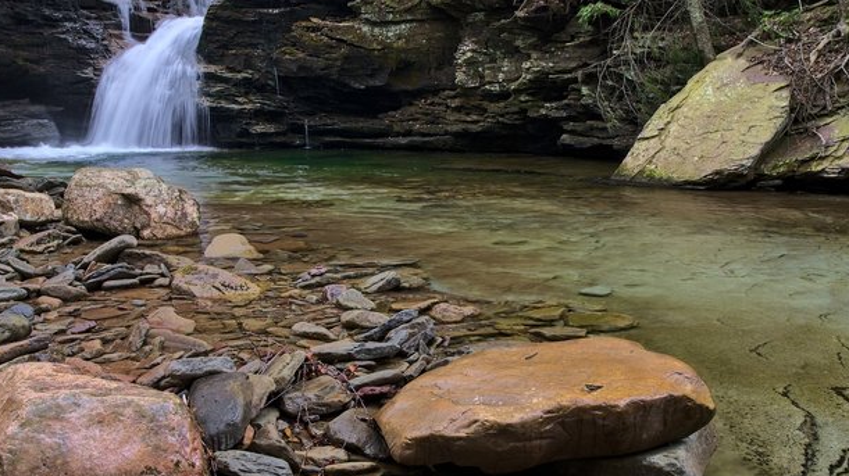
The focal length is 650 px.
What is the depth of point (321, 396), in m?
3.00
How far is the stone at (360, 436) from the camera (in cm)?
274.6
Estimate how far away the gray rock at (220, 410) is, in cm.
276.0
